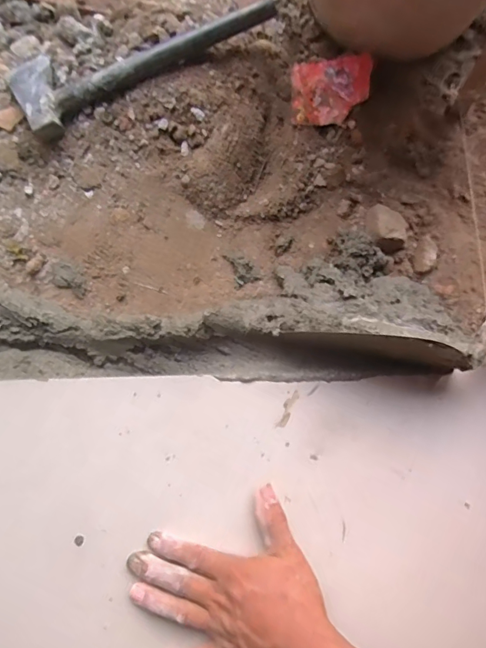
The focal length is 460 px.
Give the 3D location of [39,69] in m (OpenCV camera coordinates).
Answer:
(-0.211, -0.266, 0.486)

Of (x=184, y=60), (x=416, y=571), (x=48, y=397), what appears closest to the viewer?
(x=416, y=571)

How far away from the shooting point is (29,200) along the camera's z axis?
1.594ft

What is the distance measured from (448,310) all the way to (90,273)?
36.8cm

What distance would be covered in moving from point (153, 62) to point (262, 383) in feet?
1.12

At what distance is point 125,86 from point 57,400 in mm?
320

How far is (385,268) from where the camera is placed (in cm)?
46.7

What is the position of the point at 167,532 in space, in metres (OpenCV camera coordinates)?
(-0.062, 0.173, 0.390)

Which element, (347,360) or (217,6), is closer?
(347,360)

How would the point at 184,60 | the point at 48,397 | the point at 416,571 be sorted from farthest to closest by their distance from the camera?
the point at 184,60
the point at 48,397
the point at 416,571

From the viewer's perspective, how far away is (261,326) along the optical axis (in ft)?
1.38

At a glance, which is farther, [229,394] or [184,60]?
[184,60]

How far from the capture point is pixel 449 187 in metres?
0.48

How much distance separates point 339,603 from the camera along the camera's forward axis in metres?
0.38

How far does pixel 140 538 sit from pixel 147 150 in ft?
1.23

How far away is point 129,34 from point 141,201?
0.18m

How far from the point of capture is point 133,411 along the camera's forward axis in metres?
0.42

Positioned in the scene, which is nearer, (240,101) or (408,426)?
(408,426)

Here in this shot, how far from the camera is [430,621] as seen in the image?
376 mm

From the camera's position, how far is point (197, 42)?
0.47m

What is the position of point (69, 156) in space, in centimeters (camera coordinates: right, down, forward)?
(-18.1, -17.5, 48.9)

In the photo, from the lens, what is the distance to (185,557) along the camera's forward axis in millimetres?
381

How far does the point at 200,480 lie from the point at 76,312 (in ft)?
0.70
